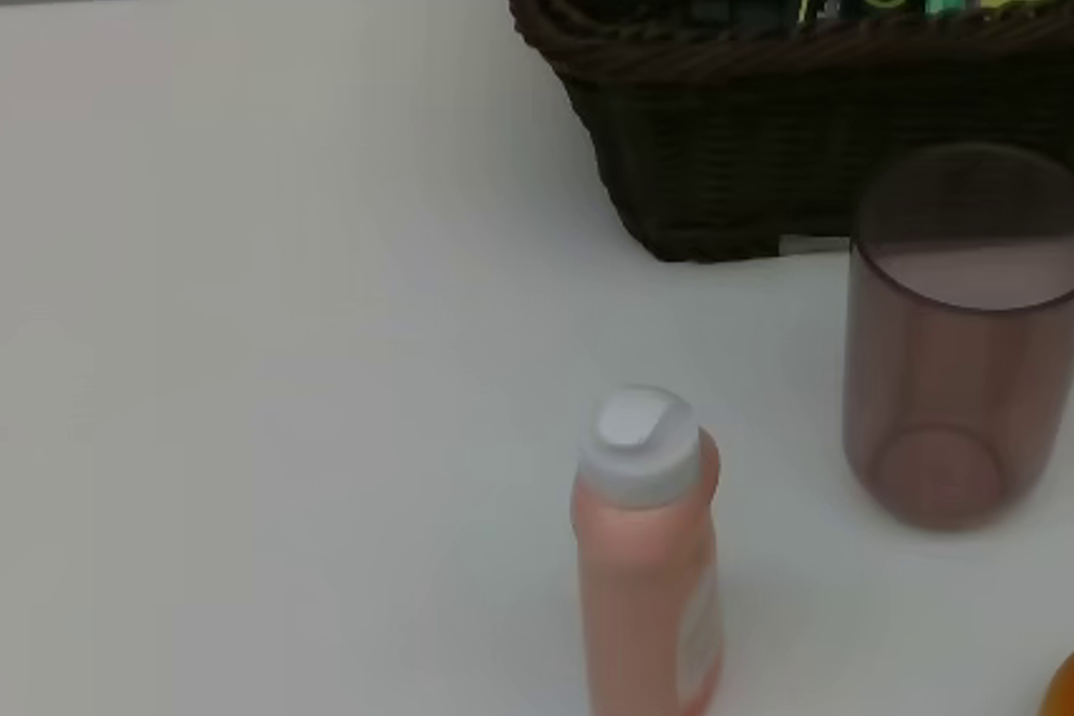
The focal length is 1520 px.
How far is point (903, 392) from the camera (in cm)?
41.4
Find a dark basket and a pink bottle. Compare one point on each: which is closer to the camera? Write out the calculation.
Dark basket: at (941, 114), depth ≈ 48.4 cm
Pink bottle: at (649, 578), depth ≈ 35.2 cm
Comparison: 35.2 < 48.4
Closer to the camera: pink bottle
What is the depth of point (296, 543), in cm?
45.6
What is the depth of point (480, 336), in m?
0.509
